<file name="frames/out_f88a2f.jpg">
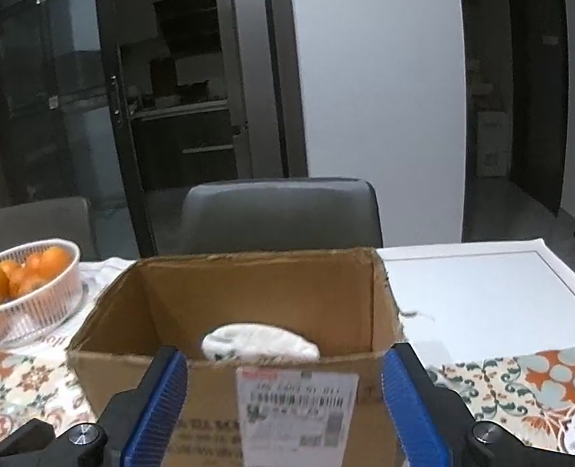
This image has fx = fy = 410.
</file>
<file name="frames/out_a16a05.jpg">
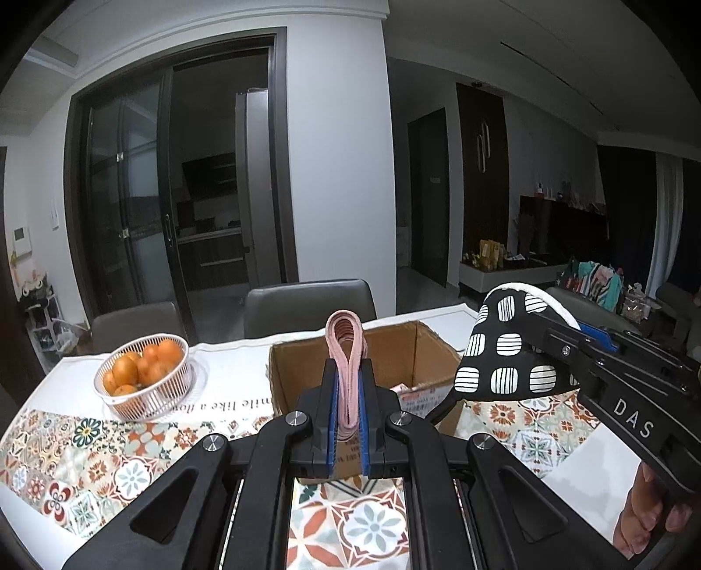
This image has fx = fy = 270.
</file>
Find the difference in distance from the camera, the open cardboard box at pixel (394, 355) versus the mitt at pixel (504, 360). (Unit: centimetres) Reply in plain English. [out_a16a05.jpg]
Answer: Close to 28 cm.
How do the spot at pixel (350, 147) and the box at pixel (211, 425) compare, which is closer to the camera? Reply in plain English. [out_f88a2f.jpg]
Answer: The closer one is the box at pixel (211, 425).
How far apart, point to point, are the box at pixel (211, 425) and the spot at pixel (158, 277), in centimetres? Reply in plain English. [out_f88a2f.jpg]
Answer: Somewhere around 17 cm.
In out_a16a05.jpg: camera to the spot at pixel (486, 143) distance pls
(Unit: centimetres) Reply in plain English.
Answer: That's 210 cm.
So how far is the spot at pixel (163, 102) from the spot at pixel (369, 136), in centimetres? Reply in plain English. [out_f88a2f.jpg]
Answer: Estimated: 271 cm.
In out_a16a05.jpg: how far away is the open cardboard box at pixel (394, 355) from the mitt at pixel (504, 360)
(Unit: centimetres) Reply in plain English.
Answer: About 29 cm, straight-line.
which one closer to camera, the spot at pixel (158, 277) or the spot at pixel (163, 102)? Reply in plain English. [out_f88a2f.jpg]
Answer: The spot at pixel (158, 277), it seems.
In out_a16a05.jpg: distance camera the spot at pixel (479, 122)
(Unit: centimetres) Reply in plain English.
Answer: About 207 cm.
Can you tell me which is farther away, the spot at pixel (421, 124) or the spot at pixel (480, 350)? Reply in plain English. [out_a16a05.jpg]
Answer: Probably the spot at pixel (421, 124).
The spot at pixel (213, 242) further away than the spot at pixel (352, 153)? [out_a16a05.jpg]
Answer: Yes
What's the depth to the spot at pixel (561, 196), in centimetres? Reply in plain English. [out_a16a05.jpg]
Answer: About 251 cm.
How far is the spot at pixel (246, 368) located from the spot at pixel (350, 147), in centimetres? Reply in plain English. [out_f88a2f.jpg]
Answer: Just about 127 cm.
